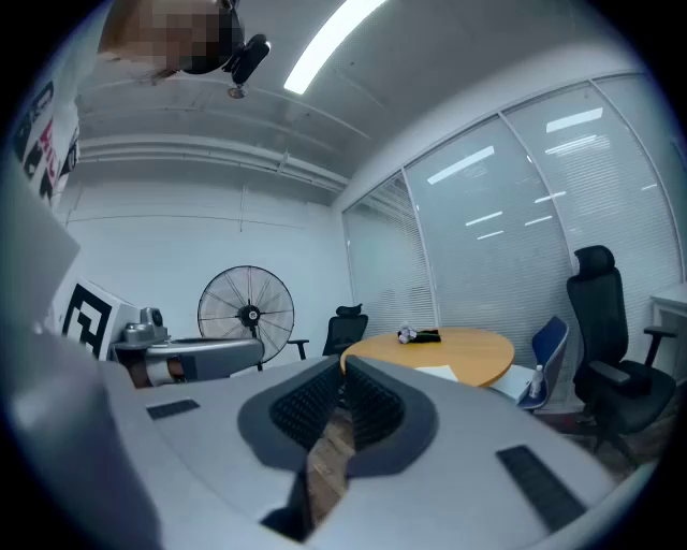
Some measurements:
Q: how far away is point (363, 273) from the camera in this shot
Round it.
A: 206 centimeters.
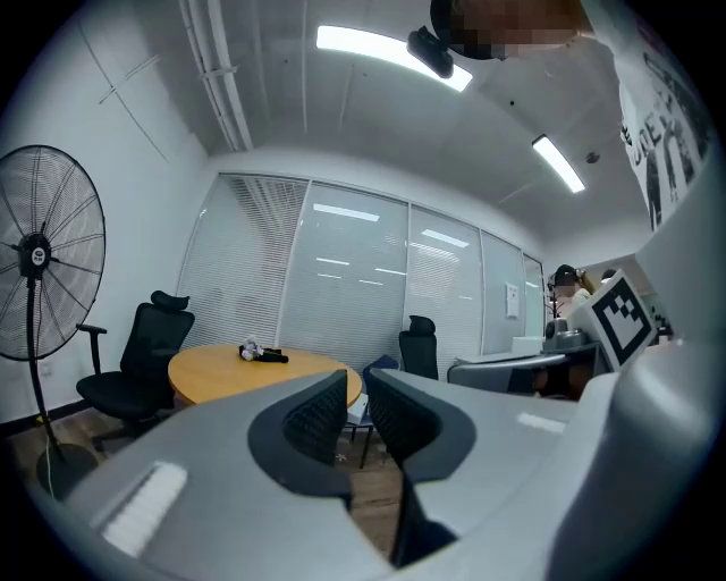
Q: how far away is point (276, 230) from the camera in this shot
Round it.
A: 149 centimeters.
